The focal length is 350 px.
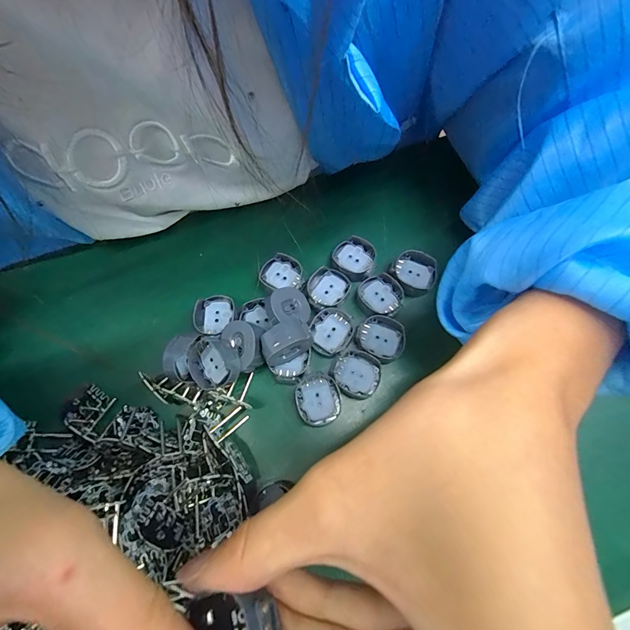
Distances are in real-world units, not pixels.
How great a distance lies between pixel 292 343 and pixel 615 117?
6.50 inches

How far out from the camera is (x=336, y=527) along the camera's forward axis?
8.3 cm

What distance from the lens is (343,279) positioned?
22.0 cm

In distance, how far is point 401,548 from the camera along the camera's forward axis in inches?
2.90

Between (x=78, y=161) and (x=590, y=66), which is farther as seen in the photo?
(x=78, y=161)

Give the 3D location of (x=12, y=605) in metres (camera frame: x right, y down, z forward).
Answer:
(-0.064, 0.061, 0.073)

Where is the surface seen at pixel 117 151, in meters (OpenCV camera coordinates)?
(-0.103, -0.086, 0.181)

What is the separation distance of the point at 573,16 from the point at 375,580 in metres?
0.193

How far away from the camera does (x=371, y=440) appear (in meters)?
0.090

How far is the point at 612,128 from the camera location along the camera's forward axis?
0.444 ft

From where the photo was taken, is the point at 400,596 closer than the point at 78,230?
Yes

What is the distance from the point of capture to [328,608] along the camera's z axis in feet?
0.320

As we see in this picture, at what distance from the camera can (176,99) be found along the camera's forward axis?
13.8cm

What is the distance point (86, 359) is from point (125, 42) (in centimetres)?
16.2

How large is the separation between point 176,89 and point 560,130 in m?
0.158

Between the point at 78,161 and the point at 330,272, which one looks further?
the point at 330,272

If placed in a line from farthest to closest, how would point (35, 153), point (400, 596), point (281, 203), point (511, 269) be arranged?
point (281, 203)
point (35, 153)
point (511, 269)
point (400, 596)

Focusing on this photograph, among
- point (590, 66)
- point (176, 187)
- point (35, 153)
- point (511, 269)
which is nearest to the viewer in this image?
point (511, 269)

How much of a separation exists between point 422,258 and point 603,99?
106 mm

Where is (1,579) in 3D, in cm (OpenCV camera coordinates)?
(-6.6, 5.6, 7.3)

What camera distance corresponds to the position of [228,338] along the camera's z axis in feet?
0.651

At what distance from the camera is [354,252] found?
0.742 ft
